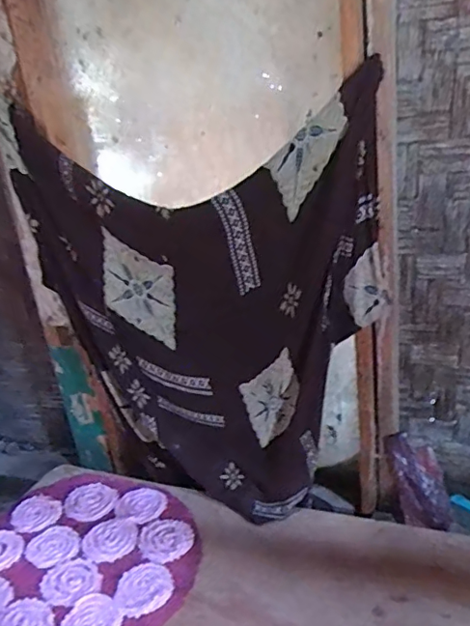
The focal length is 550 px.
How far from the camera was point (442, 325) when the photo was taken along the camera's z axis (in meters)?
0.828

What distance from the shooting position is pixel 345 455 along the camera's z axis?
3.097 ft

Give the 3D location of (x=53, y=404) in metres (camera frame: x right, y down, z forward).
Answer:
(-0.387, 0.195, 1.168)

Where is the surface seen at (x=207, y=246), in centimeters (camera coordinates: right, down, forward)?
(-3.8, -9.0, 74.6)

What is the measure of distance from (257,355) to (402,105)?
389mm

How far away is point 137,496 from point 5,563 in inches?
8.14

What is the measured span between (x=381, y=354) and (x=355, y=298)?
0.363 feet

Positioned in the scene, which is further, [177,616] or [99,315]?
[99,315]

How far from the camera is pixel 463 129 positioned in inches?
27.80

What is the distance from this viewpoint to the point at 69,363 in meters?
1.013

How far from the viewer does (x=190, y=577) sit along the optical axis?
72.7 centimetres

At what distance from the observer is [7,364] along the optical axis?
118.0 centimetres

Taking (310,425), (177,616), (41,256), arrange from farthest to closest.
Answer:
(41,256) > (310,425) > (177,616)

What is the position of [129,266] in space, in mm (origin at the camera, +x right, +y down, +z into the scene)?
(-153, -68, 798)

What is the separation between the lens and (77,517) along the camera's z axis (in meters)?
0.843

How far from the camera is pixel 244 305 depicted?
770 millimetres

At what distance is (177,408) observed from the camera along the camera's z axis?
85.2 centimetres

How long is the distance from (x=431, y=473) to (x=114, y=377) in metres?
0.562

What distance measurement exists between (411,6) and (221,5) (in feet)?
0.797

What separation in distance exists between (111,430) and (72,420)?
111mm

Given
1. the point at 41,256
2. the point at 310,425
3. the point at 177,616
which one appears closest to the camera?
the point at 177,616

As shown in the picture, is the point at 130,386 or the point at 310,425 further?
the point at 130,386

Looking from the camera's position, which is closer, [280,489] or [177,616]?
[177,616]
